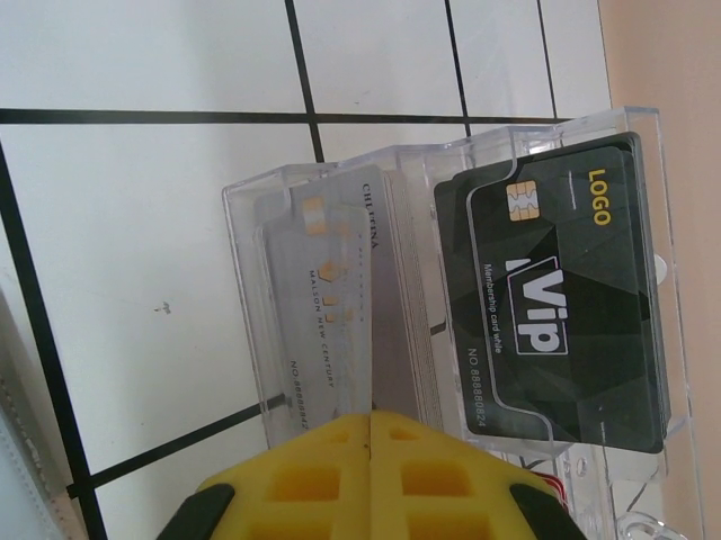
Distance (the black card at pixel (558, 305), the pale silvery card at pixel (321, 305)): 6.2 centimetres
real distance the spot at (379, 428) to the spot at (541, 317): 6.0 centimetres
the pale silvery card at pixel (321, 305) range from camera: 11.9 centimetres
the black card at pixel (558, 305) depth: 11.5 centimetres
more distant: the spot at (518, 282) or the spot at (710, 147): the spot at (710, 147)
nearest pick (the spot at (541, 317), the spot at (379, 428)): the spot at (379, 428)
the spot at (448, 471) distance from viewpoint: 7.0 centimetres
